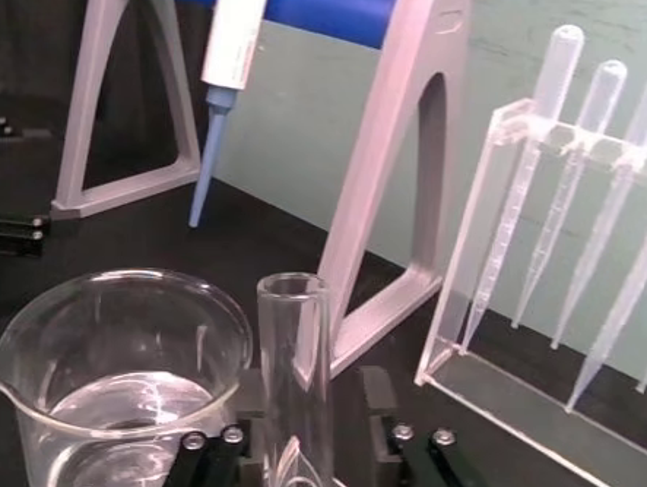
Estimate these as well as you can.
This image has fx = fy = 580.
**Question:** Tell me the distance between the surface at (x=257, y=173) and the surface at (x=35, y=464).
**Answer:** 820 millimeters

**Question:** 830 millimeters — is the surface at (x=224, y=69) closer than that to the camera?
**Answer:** Yep

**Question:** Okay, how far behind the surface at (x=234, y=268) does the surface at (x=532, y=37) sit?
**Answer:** 169 millimeters

